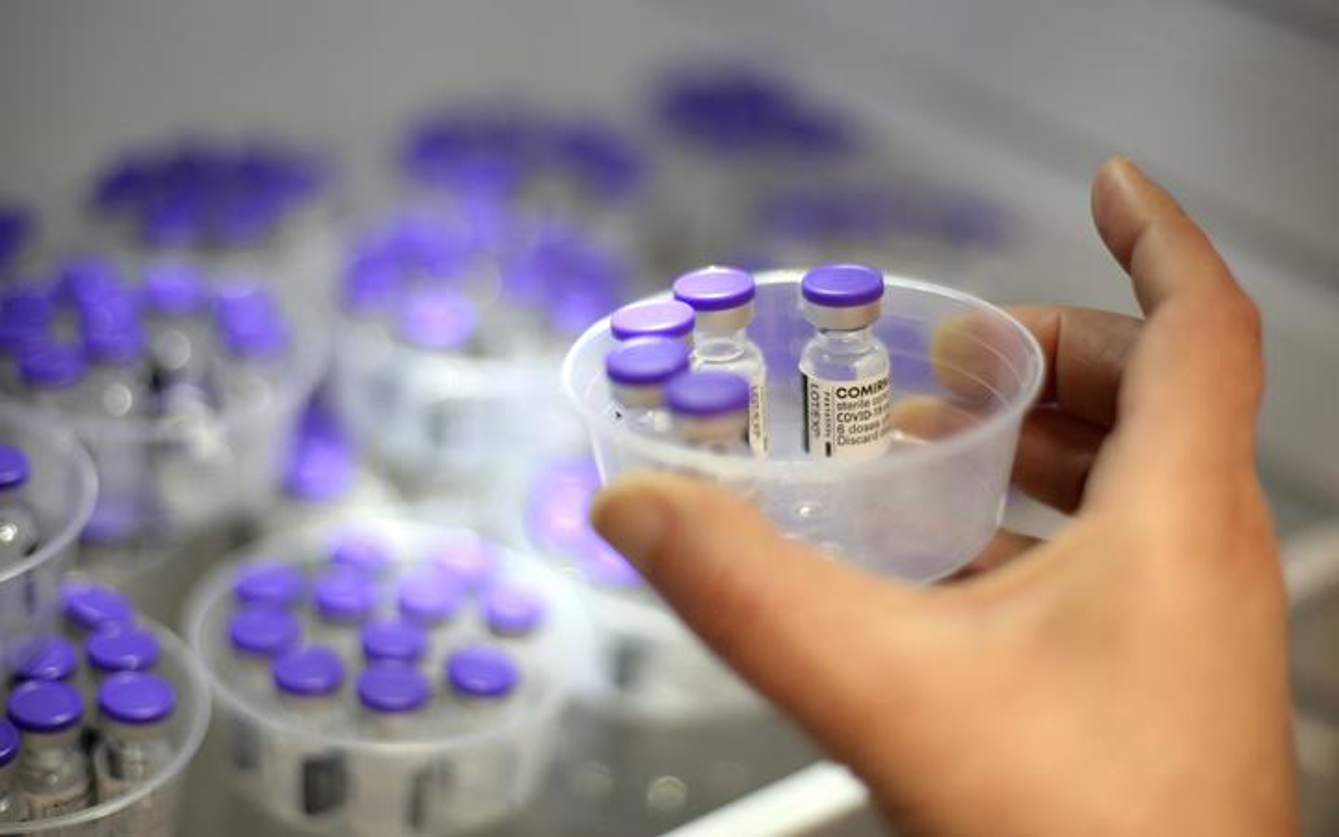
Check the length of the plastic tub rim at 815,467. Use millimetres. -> 77
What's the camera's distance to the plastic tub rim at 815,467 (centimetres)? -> 38.6
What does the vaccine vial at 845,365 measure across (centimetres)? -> 1.6
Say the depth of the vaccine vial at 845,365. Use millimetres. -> 436
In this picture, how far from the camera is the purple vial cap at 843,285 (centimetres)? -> 42.4
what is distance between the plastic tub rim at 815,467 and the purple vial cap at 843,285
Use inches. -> 2.0
